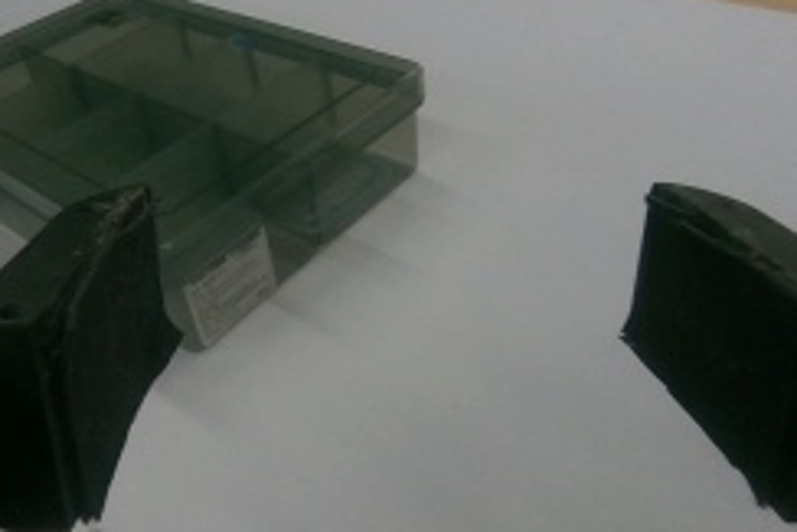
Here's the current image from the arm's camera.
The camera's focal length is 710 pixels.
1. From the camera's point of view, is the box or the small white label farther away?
The box
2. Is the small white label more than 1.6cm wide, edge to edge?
Yes
